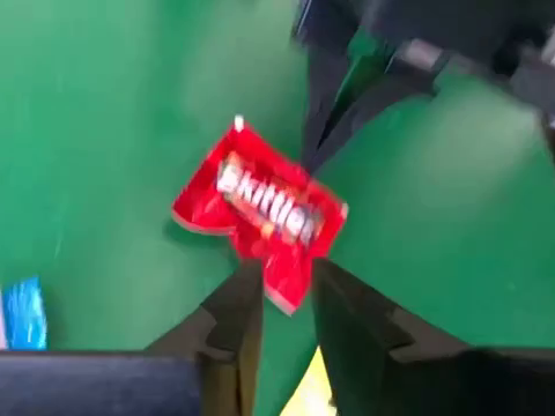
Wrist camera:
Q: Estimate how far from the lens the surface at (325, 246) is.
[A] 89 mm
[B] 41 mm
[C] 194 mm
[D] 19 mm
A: [C] 194 mm
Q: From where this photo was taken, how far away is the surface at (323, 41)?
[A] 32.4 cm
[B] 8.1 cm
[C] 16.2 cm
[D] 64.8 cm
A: [C] 16.2 cm
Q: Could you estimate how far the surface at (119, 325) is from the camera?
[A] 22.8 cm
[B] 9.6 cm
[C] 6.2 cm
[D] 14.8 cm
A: [D] 14.8 cm
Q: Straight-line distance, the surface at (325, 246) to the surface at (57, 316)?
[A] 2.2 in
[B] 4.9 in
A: [B] 4.9 in
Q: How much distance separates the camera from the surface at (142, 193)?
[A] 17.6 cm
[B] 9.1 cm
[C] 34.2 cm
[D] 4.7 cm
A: [A] 17.6 cm
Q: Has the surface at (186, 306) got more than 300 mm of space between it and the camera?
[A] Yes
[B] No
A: [B] No
